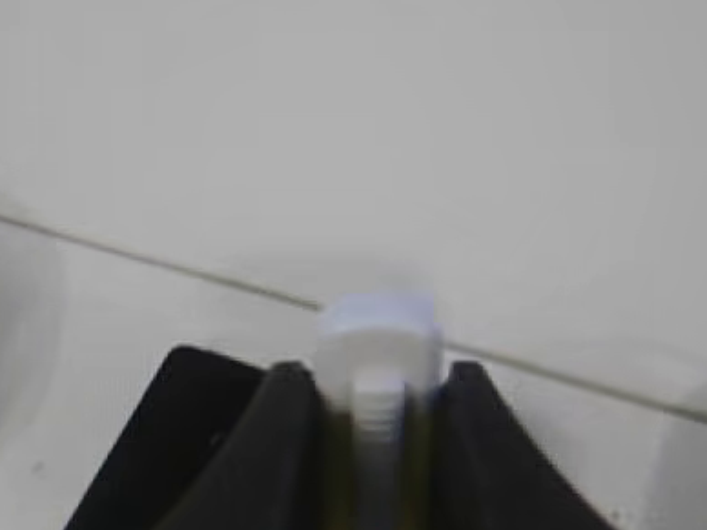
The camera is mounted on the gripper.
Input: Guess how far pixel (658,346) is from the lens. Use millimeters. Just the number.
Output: 407
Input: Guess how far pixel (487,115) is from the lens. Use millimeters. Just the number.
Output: 497
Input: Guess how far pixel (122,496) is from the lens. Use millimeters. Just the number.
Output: 280
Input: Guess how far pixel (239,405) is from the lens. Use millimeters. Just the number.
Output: 303
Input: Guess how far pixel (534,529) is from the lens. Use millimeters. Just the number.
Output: 79
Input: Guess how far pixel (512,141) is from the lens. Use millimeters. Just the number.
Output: 485
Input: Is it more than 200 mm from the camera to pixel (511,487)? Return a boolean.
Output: False
